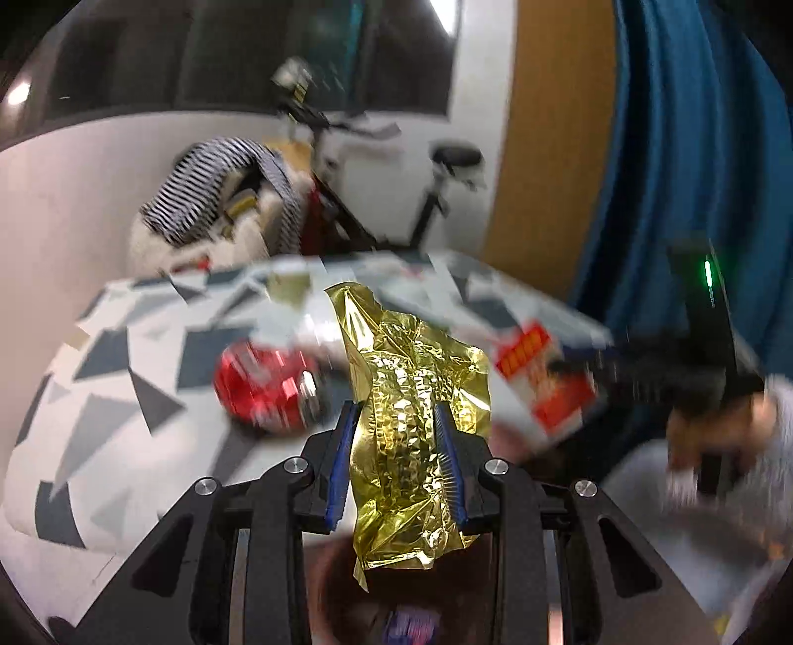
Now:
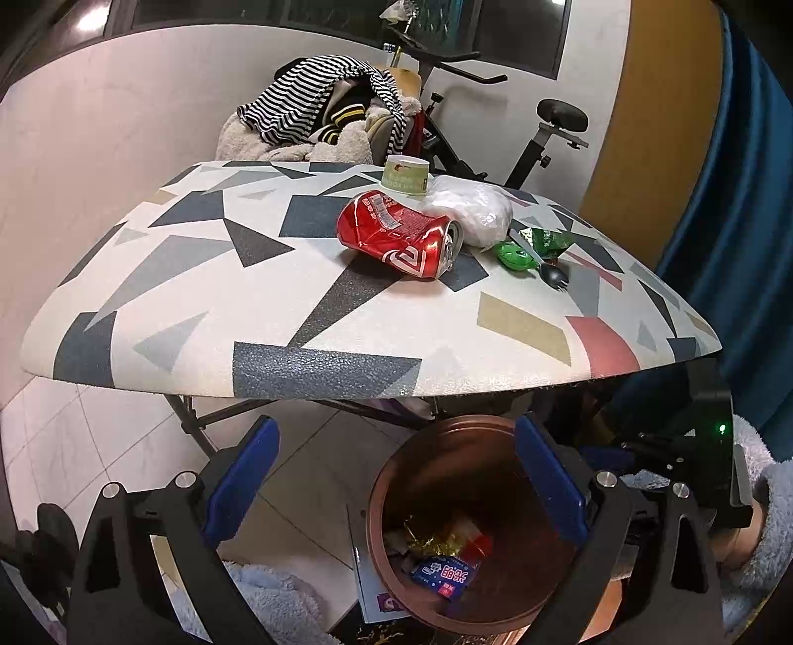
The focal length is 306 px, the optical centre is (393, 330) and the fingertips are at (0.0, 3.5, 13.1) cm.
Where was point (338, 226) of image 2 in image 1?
[216, 382]
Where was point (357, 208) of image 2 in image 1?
[224, 365]
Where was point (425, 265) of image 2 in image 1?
[288, 420]
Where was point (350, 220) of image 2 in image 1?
[221, 377]
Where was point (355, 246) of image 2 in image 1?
[229, 407]
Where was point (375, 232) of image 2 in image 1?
[243, 390]
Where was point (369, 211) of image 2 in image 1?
[235, 367]
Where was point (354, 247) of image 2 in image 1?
[228, 408]
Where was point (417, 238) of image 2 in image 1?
[276, 395]
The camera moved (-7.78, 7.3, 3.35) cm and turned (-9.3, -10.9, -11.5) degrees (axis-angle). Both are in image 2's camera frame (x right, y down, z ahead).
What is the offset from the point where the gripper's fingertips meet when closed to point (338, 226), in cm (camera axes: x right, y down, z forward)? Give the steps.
In image 1: (216, 382)
Lens distortion: too large to triangulate
Depth ≈ 25.1 cm
Right of the camera ≈ -4.8 cm
Down from the camera ≈ -8.9 cm
From the fingertips = (right, down, depth) - fingertips = (-4.8, -8.9, 25.1) - (0.0, 3.5, 13.1) = (-4.8, -12.4, 12.0) cm
Would the fingertips close on that exact spot? no
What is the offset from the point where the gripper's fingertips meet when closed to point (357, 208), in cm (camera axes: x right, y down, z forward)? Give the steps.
In image 1: (224, 365)
Lens distortion: too large to triangulate
Depth ≈ 24.5 cm
Right of the camera ≈ -3.1 cm
Down from the camera ≈ -10.3 cm
From the fingertips = (right, down, depth) - fingertips = (-3.1, -10.3, 24.5) - (0.0, 3.5, 13.1) = (-3.1, -13.8, 11.4) cm
Would the fingertips close on that exact spot? no
